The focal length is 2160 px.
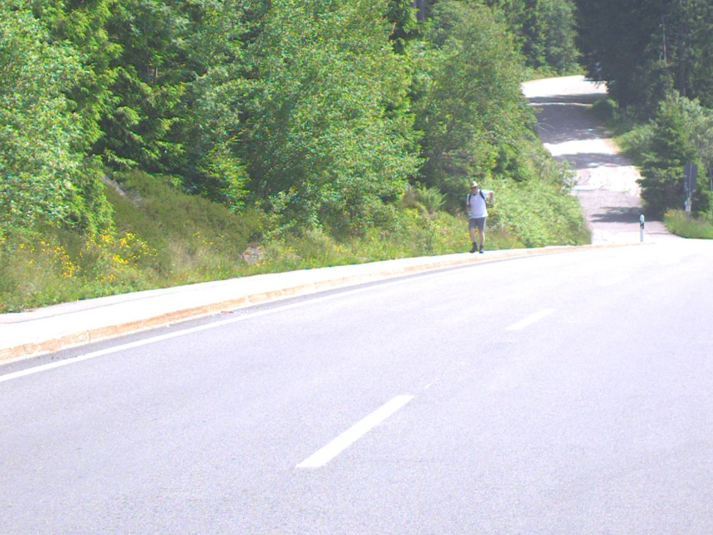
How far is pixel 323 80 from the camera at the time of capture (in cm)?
4634

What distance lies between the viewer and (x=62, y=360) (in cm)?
1899

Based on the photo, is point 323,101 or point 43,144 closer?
point 43,144

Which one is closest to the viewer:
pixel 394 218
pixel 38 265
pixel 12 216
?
pixel 38 265

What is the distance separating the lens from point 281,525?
384 inches

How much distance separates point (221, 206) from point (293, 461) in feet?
101

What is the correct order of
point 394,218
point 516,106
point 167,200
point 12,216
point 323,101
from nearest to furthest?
point 12,216, point 167,200, point 323,101, point 394,218, point 516,106

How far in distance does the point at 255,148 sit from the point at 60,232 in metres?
18.8

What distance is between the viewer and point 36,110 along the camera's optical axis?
26102mm

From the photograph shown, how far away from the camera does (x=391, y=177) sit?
1967 inches

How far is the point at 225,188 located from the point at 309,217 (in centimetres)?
364

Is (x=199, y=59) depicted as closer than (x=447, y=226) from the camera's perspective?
Yes

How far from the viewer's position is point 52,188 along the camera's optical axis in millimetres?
27736

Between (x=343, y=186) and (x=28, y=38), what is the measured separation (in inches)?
842

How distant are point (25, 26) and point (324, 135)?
67.5 feet

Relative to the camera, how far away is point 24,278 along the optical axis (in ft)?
90.4

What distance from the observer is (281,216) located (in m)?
45.1

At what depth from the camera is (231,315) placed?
84.7ft

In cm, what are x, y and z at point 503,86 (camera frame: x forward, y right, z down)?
(6669, 451, -555)

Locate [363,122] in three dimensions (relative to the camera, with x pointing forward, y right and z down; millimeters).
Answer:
(47512, 157, -3172)

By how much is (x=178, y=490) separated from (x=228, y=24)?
114 ft

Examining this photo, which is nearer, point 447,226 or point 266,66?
point 266,66

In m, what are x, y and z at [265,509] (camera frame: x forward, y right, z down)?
(10.22, -0.43, 1.13)
